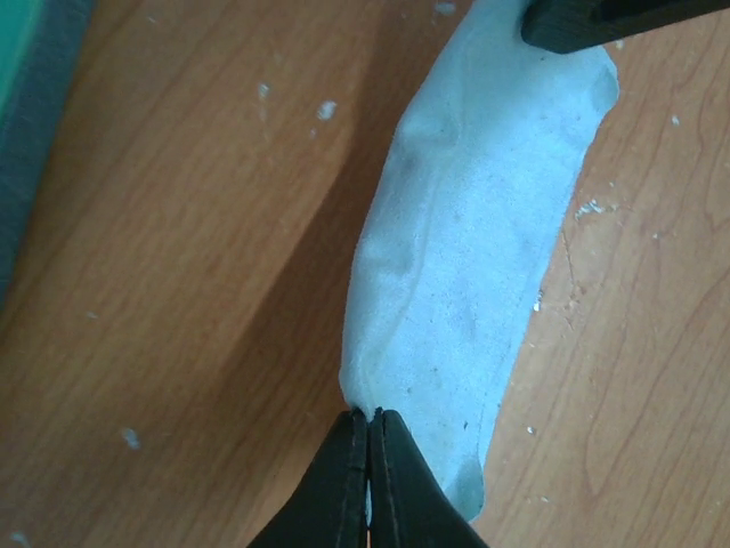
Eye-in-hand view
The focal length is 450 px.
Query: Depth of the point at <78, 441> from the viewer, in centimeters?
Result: The estimated depth of the point at <78, 441> from the camera is 11.5cm.
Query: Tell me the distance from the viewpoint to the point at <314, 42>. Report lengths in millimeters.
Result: Along the camera's viewing axis, the point at <314, 42> is 127mm out.
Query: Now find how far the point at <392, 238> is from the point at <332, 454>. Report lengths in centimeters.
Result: The estimated distance from the point at <392, 238> to the point at <332, 454> is 5.5cm.
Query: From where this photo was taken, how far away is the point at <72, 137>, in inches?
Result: The point at <72, 137> lies at roughly 4.6in from the camera.
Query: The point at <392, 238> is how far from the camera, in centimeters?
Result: From the lens, the point at <392, 238> is about 11.0cm away.
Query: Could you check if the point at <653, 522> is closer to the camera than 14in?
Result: Yep
